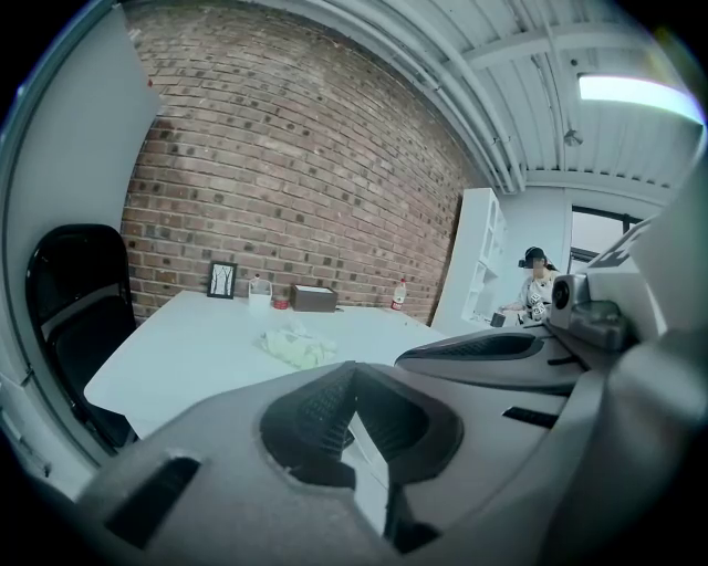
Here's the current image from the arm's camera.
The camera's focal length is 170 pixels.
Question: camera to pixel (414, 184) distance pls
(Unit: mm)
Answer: 1033mm.

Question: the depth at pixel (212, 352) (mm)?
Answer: 311mm.

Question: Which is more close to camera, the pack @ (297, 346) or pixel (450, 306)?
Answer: The pack @ (297, 346).

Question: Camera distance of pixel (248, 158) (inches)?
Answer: 21.3in.

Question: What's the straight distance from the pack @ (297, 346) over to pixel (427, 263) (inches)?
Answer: 48.2in.

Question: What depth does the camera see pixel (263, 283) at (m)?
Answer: 0.699m.

